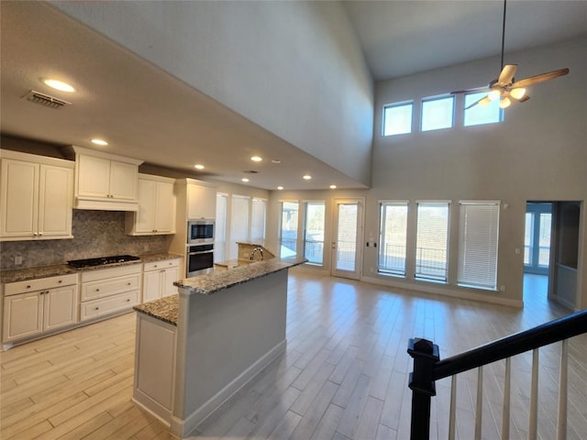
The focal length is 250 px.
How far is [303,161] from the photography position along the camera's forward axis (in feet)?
12.6

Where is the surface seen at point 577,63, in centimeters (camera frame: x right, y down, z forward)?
(569, -313, 502)

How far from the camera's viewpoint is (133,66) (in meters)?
1.48

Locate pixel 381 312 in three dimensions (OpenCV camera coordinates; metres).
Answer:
(1.62, 1.71, 4.64)

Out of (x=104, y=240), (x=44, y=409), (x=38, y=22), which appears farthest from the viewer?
(x=104, y=240)

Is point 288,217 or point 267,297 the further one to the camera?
point 288,217

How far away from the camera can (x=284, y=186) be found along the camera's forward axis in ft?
23.4

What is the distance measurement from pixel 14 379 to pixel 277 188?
20.6 ft

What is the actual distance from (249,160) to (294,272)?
463 centimetres

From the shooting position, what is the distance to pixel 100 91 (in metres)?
1.77

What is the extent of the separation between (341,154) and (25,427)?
4878mm

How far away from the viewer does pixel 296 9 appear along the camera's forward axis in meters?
2.78

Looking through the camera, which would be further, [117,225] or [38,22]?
[117,225]

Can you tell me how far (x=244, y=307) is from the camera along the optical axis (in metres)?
2.52

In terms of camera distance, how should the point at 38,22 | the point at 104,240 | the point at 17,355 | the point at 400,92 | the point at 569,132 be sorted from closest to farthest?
the point at 38,22 < the point at 17,355 < the point at 104,240 < the point at 569,132 < the point at 400,92

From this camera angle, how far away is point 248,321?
8.46 feet

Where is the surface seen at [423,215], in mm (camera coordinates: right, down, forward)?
(3261, -104, 6297)

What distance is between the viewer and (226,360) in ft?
7.63

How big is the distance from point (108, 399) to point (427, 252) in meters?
6.43

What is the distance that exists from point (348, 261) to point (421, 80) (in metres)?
5.11

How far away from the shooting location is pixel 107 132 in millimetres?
2746

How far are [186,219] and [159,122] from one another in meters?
2.82

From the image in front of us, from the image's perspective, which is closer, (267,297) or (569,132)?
(267,297)
